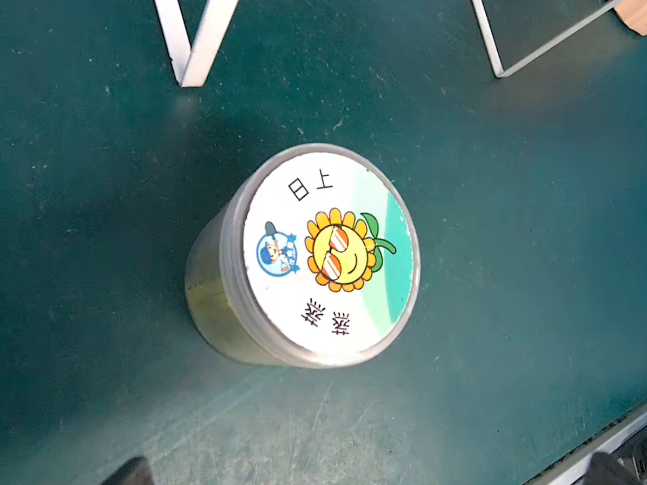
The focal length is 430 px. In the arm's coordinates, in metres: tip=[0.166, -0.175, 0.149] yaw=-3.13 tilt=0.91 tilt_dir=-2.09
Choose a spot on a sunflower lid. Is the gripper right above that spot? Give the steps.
Sunflower lid: at (328, 249)
Where the gripper would land: (214, 394)
Offset right in the image ≈ 0.016 m
Offset up in the image ≈ 0.054 m
Image right, in the arm's axes = (cos(yaw), sin(yaw)) = (cos(-3.13), sin(-3.13)) = (-1.000, -0.012)
Image up, in the arm's axes = (-sin(yaw), cos(yaw)) = (0.012, -1.000)
Move = offset right × image right + offset up × image up = 0.016 × (-1.000, -0.012) + 0.054 × (0.012, -1.000) = (-0.015, -0.054) m
Target = tip + move = (0.166, -0.175) + (-0.015, -0.054) = (0.151, -0.229) m
Length of the move = √((-0.015)² + (-0.054)²) = 0.056 m
Lined up (within 0.02 m)? 0.056 ≥ 0.02, so no
